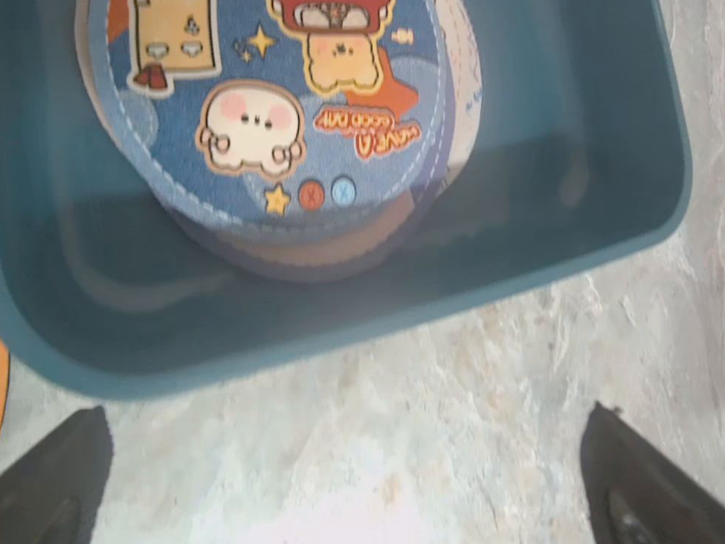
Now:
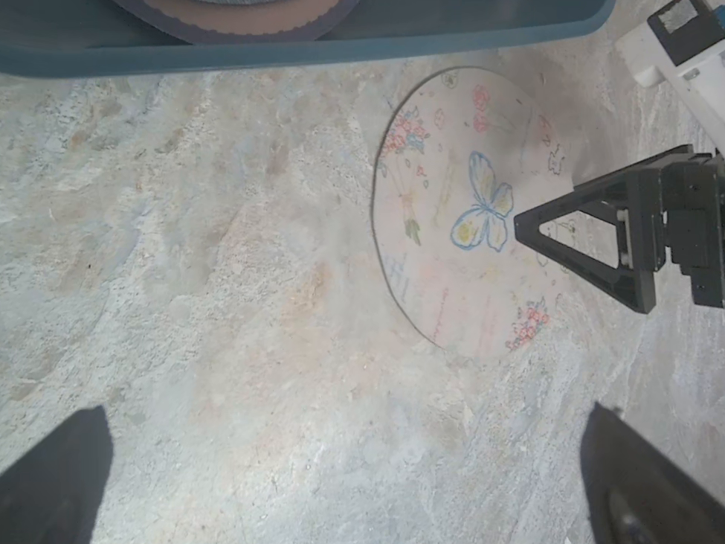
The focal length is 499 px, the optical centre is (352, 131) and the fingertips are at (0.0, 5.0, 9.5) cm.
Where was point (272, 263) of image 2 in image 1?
[343, 481]
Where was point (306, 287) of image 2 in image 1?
[375, 504]
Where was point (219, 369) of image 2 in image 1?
out of view
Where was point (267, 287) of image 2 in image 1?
[338, 507]
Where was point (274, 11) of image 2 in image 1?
[348, 240]
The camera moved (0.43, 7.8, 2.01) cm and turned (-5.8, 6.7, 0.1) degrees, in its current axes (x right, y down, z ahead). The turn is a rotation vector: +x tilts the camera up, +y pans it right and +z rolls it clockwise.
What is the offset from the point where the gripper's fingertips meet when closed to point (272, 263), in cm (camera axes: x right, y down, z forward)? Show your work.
Same point in image 1: (343, 481)
Lens distortion: small, but non-square pixels can throw off triangulation
Estimated depth ≈ 24.1 cm
Right of the camera ≈ -3.9 cm
Down from the camera ≈ 5.9 cm
From the fingertips = (right, down, depth) - fingertips = (-3.9, 5.9, 24.1) - (0.0, 5.0, 9.5) = (-3.9, 0.9, 14.6) cm
If I closed now, would that point be between the fingertips? no
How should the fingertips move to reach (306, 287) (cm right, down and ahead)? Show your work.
Same point in image 1: (375, 504)
Lens distortion: small, but non-square pixels can throw off triangulation
Estimated depth ≈ 25.0 cm
Right of the camera ≈ -2.3 cm
Down from the camera ≈ 7.3 cm
From the fingertips = (right, down, depth) - fingertips = (-2.3, 7.3, 25.0) - (0.0, 5.0, 9.5) = (-2.3, 2.3, 15.5) cm
If I closed now, would that point be between the fingertips? no
